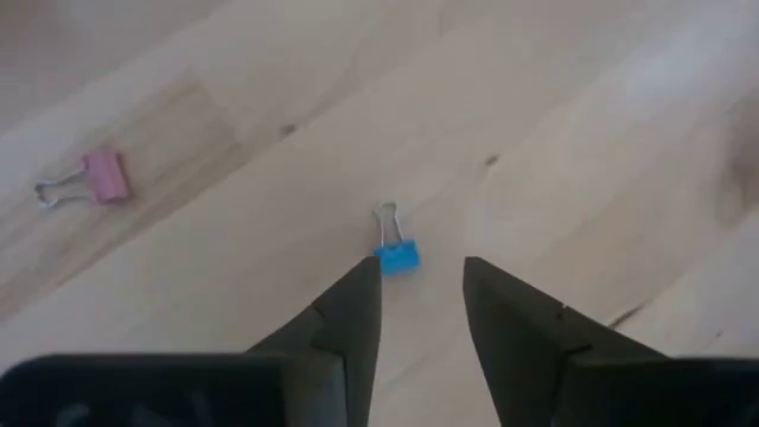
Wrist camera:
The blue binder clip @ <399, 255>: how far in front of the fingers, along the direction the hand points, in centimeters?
The blue binder clip @ <399, 255> is 2.5 cm ahead.
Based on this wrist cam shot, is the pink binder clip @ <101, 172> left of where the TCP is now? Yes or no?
yes
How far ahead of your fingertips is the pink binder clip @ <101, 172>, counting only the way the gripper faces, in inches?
0.5 in ahead.
